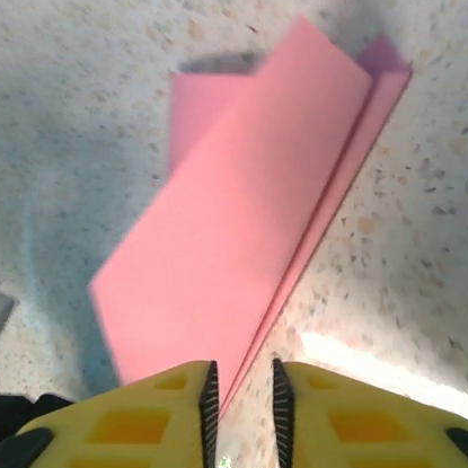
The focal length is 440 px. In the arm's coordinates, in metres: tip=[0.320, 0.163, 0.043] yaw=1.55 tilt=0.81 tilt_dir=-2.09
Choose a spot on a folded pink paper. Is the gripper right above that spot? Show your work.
Folded pink paper: pixel (238, 237)
Where the gripper would land: (331, 338)
Offset right in the image ≈ -0.027 m
Offset up in the image ≈ 0.026 m
Image right, in the arm's axes = (cos(yaw), sin(yaw)) = (cos(1.55), sin(1.55)) = (0.021, 1.000)
Image up, in the arm's axes = (-sin(yaw), cos(yaw)) = (-1.000, 0.021)
Move = offset right × image right + offset up × image up = -0.027 × (0.021, 1.000) + 0.026 × (-1.000, 0.021) = (-0.027, -0.026) m
Goal = tip + move = (0.320, 0.163) + (-0.027, -0.026) = (0.293, 0.137) m
Distance to move = √((-0.027)² + (-0.026)²) = 0.037 m
Lined up (within 0.02 m)? 0.037 ≥ 0.02, so no
